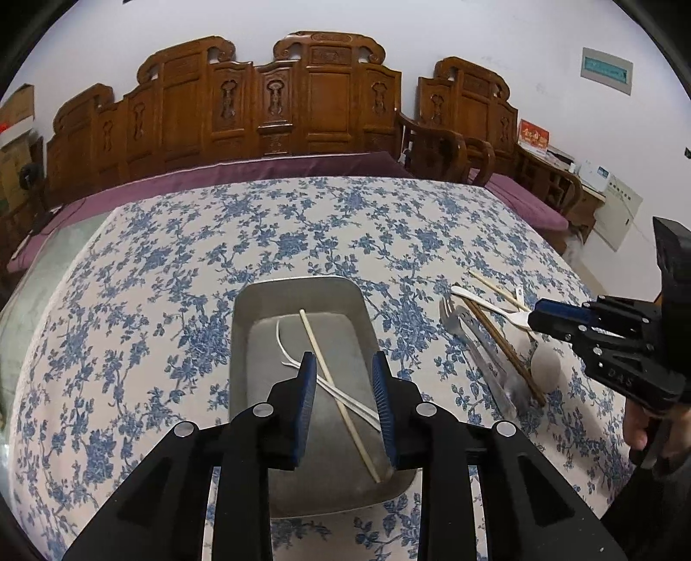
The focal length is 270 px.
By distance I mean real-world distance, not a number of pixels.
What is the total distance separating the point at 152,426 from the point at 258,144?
3.859ft

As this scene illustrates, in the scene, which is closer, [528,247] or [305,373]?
[305,373]

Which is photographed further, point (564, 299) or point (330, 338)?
point (564, 299)

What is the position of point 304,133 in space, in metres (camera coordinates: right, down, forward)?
(-0.183, -0.724, 1.039)

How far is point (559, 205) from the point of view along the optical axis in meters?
0.989

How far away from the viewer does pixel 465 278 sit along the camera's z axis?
37.0 cm

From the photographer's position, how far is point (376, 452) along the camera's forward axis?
0.195m

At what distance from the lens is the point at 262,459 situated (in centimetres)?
6.0

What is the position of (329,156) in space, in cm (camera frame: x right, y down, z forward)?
(-7.0, -60.5, 106.1)

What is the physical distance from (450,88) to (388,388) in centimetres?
153.8

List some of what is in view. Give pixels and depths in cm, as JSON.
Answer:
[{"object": "pale wooden chopstick", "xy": [348, 422], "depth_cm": 21.2}, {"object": "shallow grey rectangular metal tray", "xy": [298, 289], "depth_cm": 27.0}, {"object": "blue-and-white floral tablecloth", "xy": [182, 268], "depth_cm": 33.8}, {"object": "silver metal fork", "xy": [451, 317], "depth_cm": 31.2}, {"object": "thin white plastic utensil", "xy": [290, 362], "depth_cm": 25.0}]

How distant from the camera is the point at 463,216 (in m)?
0.521

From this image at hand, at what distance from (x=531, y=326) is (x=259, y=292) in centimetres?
25.1

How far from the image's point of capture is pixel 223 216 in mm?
441

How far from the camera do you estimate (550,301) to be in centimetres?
17.8

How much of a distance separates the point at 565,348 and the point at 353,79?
1291 mm

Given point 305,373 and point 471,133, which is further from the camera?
point 471,133

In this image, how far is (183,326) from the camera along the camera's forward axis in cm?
26.6
